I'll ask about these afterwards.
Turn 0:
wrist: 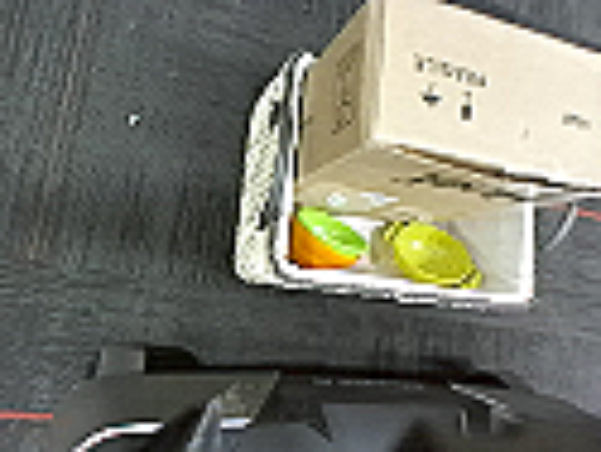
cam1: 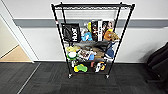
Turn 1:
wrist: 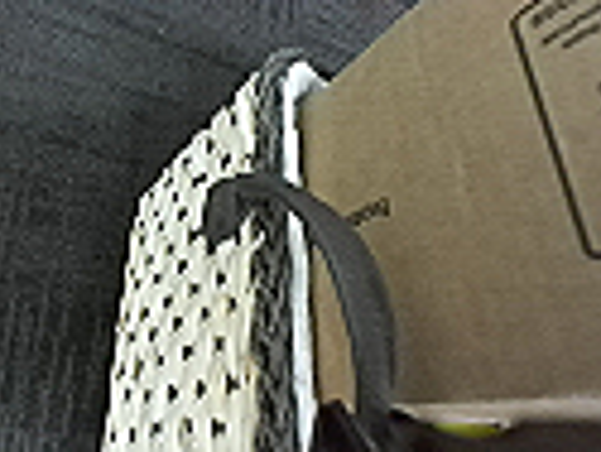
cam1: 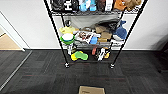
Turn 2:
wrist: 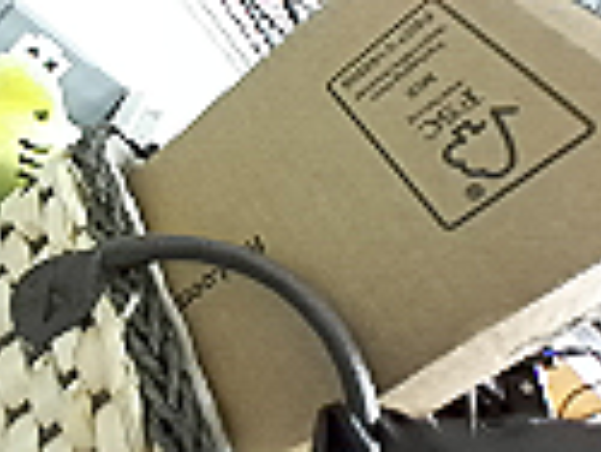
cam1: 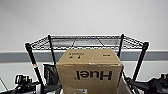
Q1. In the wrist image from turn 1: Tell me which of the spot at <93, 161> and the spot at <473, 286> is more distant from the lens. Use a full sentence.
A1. When the spot at <93, 161> and the spot at <473, 286> are compared by camera distance, the farther is the spot at <93, 161>.

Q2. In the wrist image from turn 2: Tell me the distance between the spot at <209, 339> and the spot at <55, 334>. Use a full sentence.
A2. The 3D distance between the spot at <209, 339> and the spot at <55, 334> comes to 5 cm.

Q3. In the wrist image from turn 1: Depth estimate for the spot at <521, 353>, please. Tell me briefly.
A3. The depth at the spot at <521, 353> is 12 cm.

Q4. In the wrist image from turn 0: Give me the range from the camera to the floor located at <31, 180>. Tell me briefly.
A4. The floor located at <31, 180> sits 55 cm from the camera.

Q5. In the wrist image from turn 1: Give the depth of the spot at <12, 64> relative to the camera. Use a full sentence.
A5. The distance between the lens and the spot at <12, 64> is 33 cm.

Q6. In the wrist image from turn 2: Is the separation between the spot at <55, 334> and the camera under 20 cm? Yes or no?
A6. Yes.

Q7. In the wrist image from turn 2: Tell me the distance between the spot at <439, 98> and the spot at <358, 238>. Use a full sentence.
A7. Taking depth into account, the spot at <439, 98> and the spot at <358, 238> are 5 cm apart.

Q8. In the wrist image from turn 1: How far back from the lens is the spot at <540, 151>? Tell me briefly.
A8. The spot at <540, 151> is at a depth of 13 cm.

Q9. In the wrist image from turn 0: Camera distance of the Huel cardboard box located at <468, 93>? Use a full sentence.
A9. The camera is separated from the Huel cardboard box located at <468, 93> by 40 cm.

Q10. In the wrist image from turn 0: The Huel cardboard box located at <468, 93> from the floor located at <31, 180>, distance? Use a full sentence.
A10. The actual distance between the Huel cardboard box located at <468, 93> and the floor located at <31, 180> is close to 53 cm.

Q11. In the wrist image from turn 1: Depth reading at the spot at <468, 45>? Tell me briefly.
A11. The depth at the spot at <468, 45> is 15 cm.

